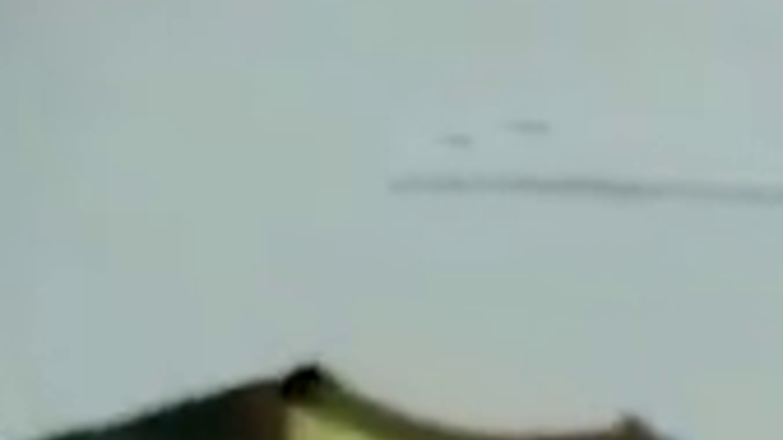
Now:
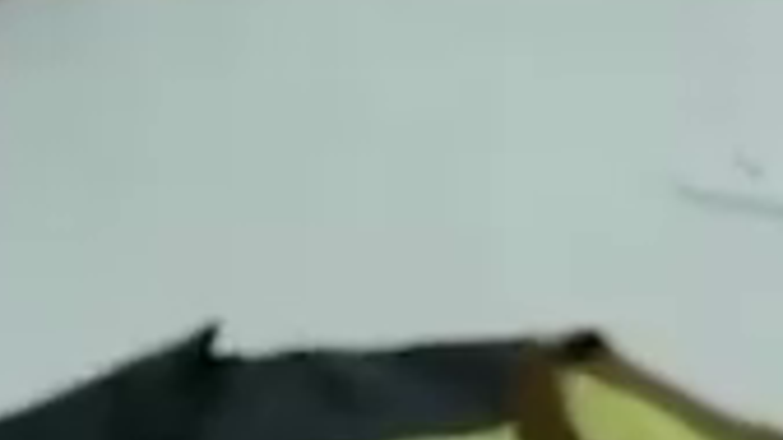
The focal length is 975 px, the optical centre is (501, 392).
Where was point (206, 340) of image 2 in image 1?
out of view
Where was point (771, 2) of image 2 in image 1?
out of view
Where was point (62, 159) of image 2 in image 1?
out of view
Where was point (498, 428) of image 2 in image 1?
out of view
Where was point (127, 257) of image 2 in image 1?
out of view
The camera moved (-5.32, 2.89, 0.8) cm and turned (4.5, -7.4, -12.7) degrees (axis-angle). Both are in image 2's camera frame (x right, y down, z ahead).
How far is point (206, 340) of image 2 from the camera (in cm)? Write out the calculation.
In image 1: out of view, so can't triangulate
Depth by eye ≈ 37.7 cm
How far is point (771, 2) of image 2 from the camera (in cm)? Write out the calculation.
In image 1: out of view, so can't triangulate
Depth by eye ≈ 62.7 cm
